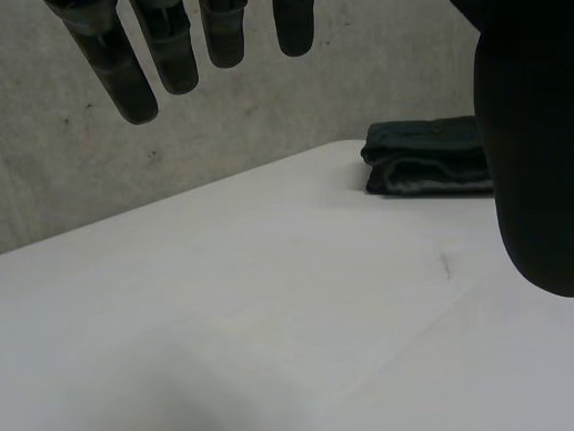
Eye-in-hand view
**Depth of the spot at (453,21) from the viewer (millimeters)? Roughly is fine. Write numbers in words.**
One thousand two hundred seventeen millimetres.

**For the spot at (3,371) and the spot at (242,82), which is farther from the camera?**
The spot at (242,82).

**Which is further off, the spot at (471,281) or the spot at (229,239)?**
The spot at (229,239).

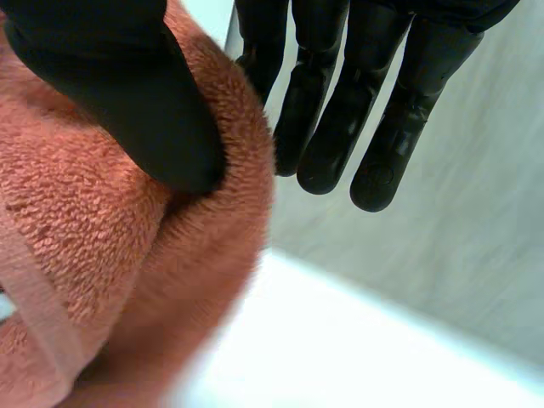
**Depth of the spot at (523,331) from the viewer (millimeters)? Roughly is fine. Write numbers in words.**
Five hundred four millimetres.

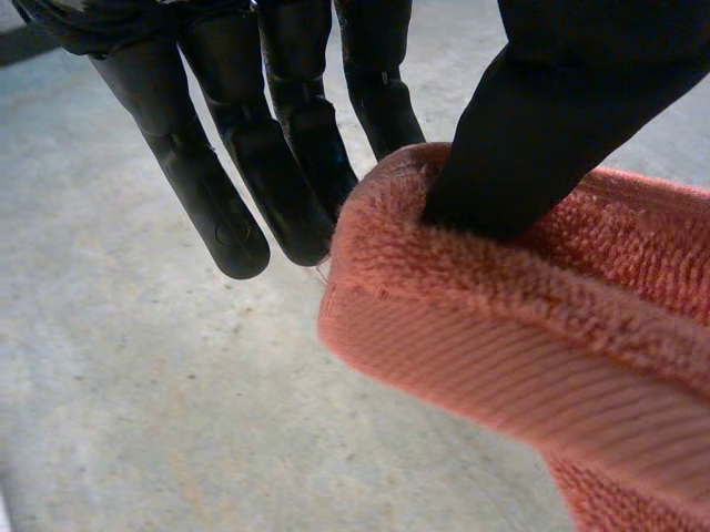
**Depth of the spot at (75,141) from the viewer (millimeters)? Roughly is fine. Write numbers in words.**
Nine hundred eighty-nine millimetres.

